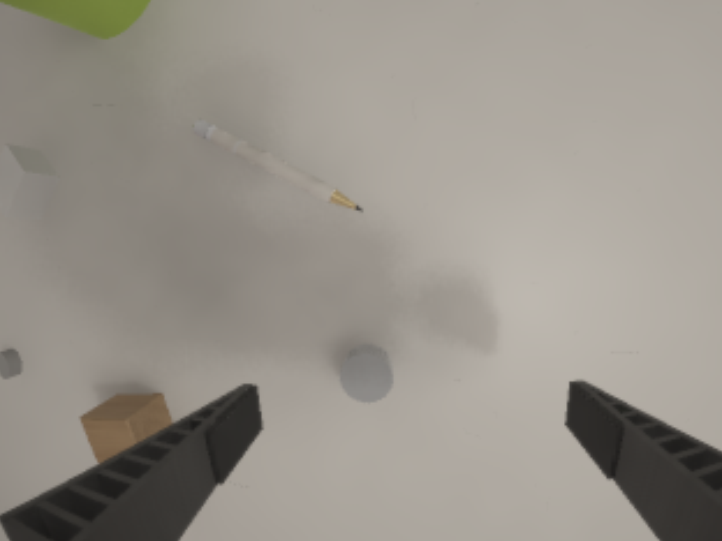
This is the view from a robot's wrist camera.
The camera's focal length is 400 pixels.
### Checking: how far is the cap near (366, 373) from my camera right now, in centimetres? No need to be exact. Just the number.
18

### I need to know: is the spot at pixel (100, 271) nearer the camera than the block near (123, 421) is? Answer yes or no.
No.

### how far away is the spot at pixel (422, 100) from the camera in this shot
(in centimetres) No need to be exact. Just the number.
18

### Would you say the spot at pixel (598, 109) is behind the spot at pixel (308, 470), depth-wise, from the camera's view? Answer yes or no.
No.

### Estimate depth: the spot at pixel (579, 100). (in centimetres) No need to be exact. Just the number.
17

